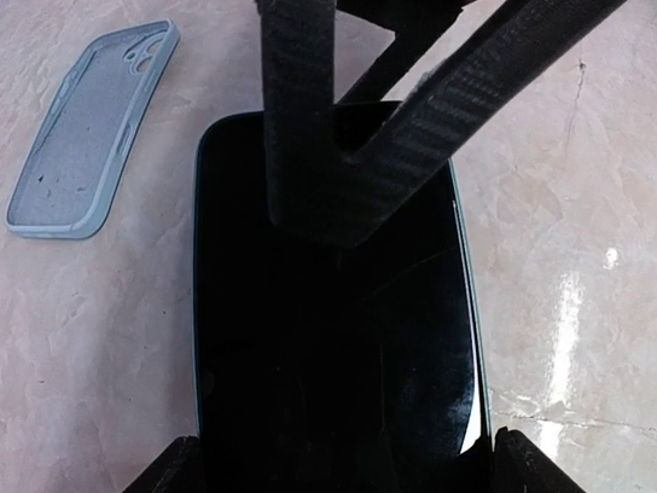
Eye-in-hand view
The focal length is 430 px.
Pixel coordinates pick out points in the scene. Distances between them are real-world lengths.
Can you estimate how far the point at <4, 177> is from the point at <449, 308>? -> 27.3 cm.
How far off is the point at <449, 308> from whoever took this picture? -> 9.9 cm.
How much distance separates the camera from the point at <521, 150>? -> 17.6 cm.
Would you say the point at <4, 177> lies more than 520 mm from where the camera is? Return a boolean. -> False
